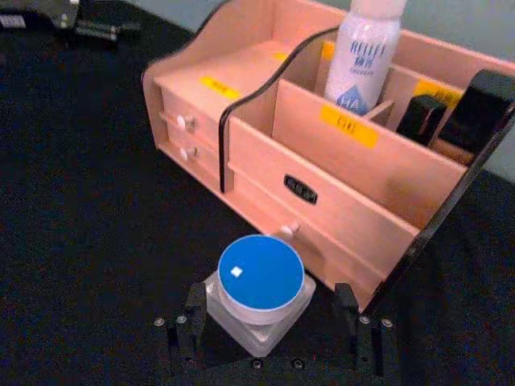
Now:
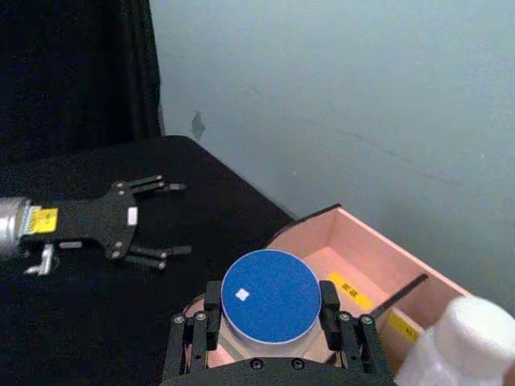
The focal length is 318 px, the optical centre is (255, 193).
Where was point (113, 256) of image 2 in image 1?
[61, 25]
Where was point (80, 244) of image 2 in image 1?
[22, 21]
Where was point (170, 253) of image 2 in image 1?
[119, 29]
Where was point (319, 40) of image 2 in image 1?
out of view
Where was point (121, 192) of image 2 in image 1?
out of view
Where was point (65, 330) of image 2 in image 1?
[30, 137]
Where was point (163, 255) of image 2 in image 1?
[113, 30]
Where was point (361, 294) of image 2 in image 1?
hidden
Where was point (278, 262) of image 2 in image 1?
moved
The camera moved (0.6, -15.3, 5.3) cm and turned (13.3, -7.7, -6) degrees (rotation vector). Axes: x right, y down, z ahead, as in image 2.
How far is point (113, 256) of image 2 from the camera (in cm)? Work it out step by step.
Same point in image 1: (61, 25)
Lens distortion: small
Corrected for the turn = (61, 25) rotated by (-13.3, 7.7, 6) degrees = (141, 104)
Disparity in y = 104 - 256 = -152 px
Pixels from centre = 104 - 193 = -89 px
Depth = (focal length * move down - pixels from centre * move ahead) / disparity = (318 * (-15.3) - (-89) * 5.3) / (-152) = (-4865.4 - (-471.7)) / (-152) = -4393.7 / (-152) = 28.9 cm
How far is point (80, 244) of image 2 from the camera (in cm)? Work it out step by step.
Same point in image 1: (22, 21)
Lens distortion: small
Corrected for the turn = (22, 21) rotated by (-13.3, 7.7, 6) degrees = (111, 99)
Disparity in y = 99 - 244 = -145 px
Pixels from centre = 99 - 193 = -94 px
Depth = (focal length * move down - pixels from centre * move ahead) / disparity = (318 * (-15.3) - (-94) * 5.3) / (-145) = (-4865.4 - (-498.2)) / (-145) = -4367.2 / (-145) = 30.1 cm
